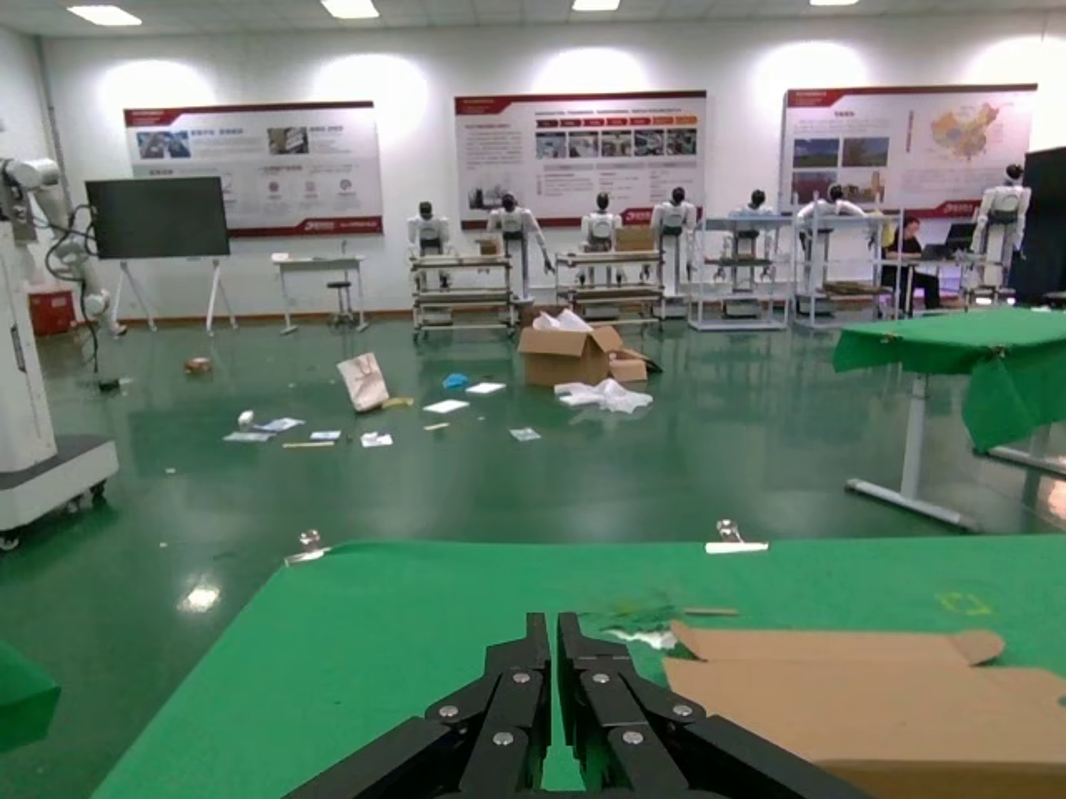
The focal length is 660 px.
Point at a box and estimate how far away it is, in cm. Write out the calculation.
Pixel: (560, 357)
Edge pixels: (523, 357), (608, 355)
Size in pixels = √((608 − 523)² + (357 − 355)²) = 85 px
Physical size ≈ 57.5 cm
Depth = focal length × physical size / size in pixels = 660 × 57.5 / 85 = 446.5 cm
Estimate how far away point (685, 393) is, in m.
4.179
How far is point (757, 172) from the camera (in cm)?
598.9
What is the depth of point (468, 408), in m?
3.974
